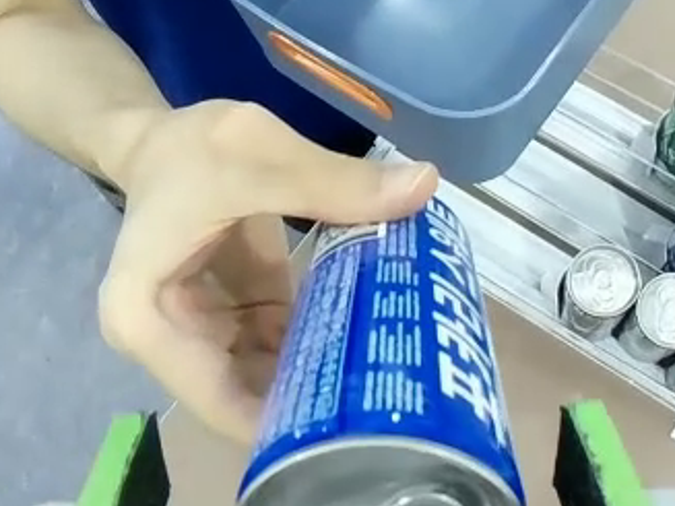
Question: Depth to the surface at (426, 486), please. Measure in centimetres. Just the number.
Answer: 13.2

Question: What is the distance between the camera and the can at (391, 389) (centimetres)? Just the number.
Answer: 13.5

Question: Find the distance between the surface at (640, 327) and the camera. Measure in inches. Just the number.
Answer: 19.0

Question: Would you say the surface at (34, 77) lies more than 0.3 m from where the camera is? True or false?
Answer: true

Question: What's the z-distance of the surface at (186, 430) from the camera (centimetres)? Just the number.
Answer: 64.9

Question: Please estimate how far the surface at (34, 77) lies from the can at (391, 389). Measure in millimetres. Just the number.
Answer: 317

